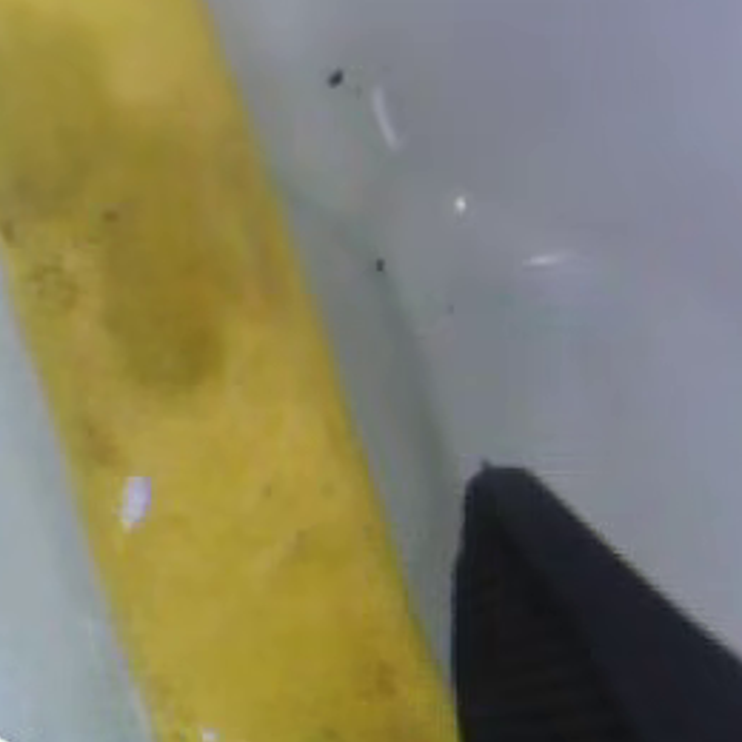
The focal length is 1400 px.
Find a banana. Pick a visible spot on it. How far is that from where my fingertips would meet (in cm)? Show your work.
Where the fingertips would meet: at (209, 570), depth ≈ 12.0 cm
Banana: at (289, 683), depth ≈ 16.1 cm
Ahead = object depth − fingertip depth = 16.1 − 12.0 = 4.1 cm
Right of the fingertips ≈ 1.0 cm
Down from the fingertips ≈ 2.4 cm
Distance = √(ahead² + right² + down²) = √(4.1² + 1.0² + 2.4²) = 4.9 cm
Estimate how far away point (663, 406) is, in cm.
18.6
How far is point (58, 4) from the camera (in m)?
0.153
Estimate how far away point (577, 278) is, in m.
0.192
